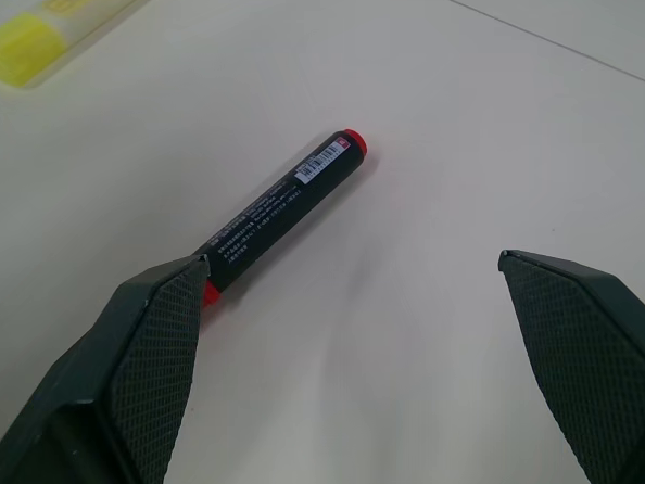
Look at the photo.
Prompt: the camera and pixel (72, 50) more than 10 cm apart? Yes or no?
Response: Yes

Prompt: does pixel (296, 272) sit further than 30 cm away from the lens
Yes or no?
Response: No

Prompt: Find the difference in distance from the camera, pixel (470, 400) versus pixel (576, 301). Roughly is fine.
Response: 7 cm

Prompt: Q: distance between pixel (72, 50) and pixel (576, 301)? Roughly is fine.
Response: 28 cm

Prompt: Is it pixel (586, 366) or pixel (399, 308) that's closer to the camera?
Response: Pixel (586, 366)

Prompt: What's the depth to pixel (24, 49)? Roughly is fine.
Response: 23 cm

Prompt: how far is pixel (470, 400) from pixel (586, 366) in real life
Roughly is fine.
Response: 9 cm

